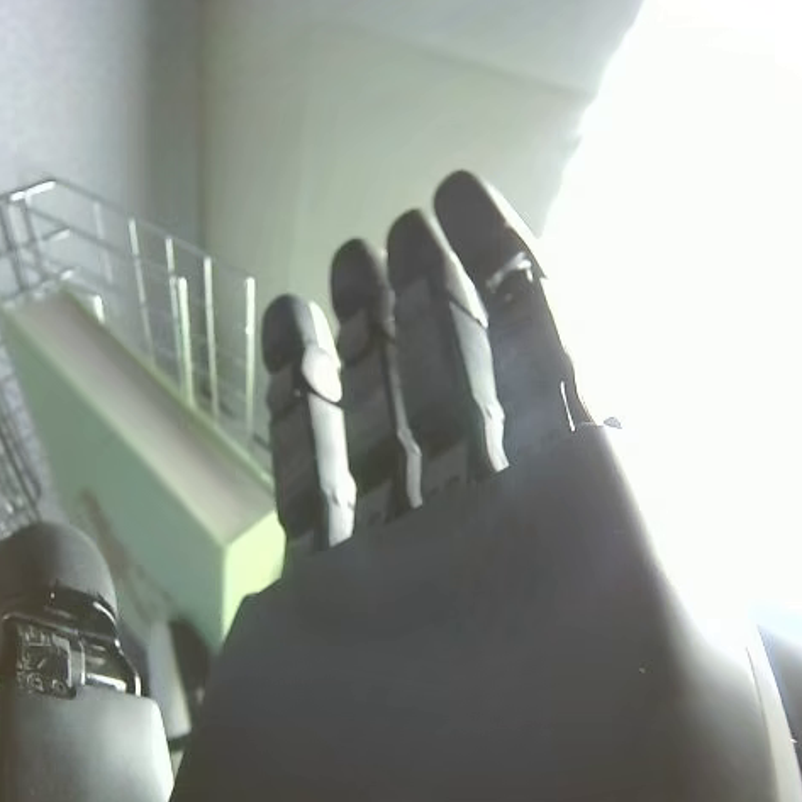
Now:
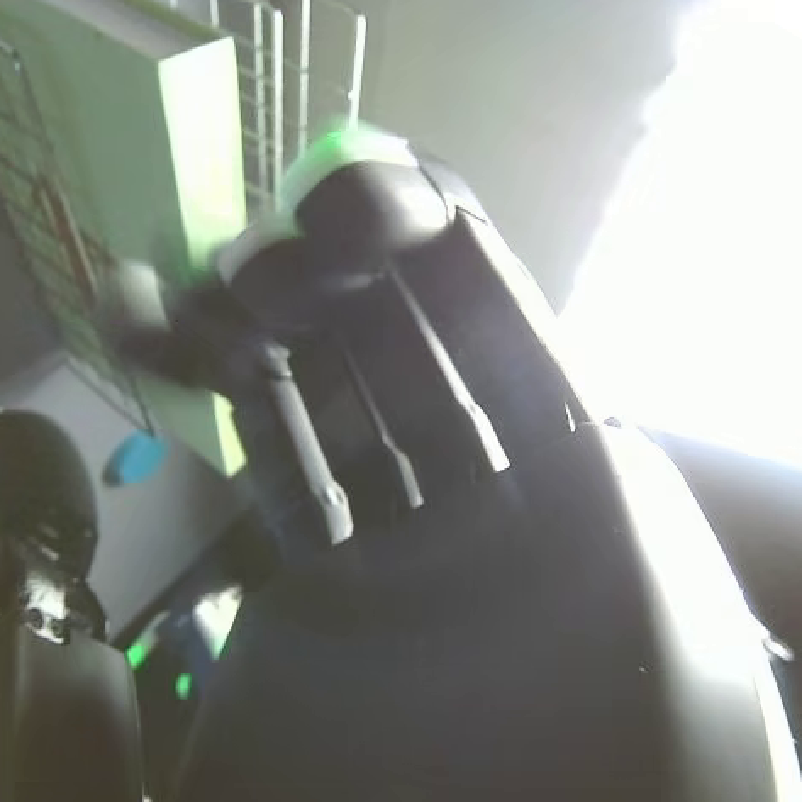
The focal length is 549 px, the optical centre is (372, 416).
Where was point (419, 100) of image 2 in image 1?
[327, 291]
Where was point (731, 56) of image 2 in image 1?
[565, 272]
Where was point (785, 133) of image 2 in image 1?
[617, 326]
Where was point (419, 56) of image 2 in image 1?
[324, 259]
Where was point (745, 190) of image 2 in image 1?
[593, 368]
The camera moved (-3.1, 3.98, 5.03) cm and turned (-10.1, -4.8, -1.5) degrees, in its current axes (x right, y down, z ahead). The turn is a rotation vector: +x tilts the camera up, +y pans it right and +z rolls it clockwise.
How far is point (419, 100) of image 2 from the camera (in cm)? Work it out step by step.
In image 1: (327, 291)
Lens distortion: small
With the camera's turn undone = (327, 291) rotated by (10.1, 4.8, 1.5) degrees = (377, 184)
Parallax in y = 184 - 100 = 84 px
Pixels from centre = 184 - 416 = -232 px
Depth = (focal length * move down - pixels from centre * move ahead) / parallax = (549 * 3.98 - (-232) * 5.03) / 84 = (2185.02 - (-1166.96)) / 84 = 3351.98 / 84 = 39.9 cm
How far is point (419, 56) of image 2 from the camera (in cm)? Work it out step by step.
In image 1: (324, 259)
Lens distortion: small
With the camera's turn undone = (324, 259) rotated by (10.1, 4.8, 1.5) degrees = (374, 148)
Parallax in y = 148 - 56 = 92 px
Pixels from centre = 148 - 416 = -268 px
Depth = (focal length * move down - pixels from centre * move ahead) / parallax = (549 * 3.98 - (-268) * 5.03) / 92 = (2185.02 - (-1348.04)) / 92 = 3533.06 / 92 = 38.4 cm
